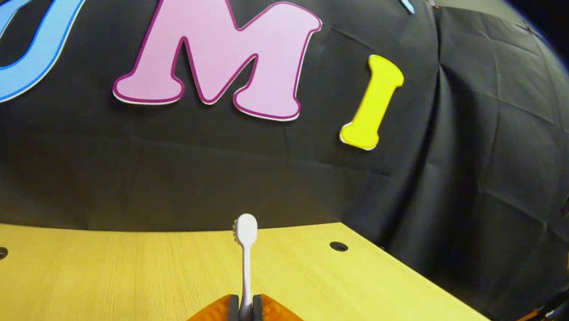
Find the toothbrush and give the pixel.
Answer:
(246, 263)

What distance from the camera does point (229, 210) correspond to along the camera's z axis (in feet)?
1.78

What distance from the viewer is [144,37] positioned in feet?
0.96

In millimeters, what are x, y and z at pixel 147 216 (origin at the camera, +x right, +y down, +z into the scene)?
(-305, 135, 443)

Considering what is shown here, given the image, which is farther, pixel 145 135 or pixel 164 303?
pixel 145 135

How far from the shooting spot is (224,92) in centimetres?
42.4

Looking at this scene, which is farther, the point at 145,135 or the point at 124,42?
the point at 145,135

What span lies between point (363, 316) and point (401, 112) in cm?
65.9

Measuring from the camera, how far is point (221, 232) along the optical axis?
1.720 ft

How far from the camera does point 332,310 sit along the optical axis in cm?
32.3

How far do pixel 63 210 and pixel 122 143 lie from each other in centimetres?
23.5

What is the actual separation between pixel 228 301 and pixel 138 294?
0.877ft

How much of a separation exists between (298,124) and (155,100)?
1.032 ft

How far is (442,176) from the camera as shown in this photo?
76.9 centimetres

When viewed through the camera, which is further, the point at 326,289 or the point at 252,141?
the point at 252,141

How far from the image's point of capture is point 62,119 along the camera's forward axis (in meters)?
0.27

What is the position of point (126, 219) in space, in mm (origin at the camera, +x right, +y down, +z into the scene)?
(-350, 139, 417)

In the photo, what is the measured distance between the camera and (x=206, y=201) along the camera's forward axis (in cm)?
50.2
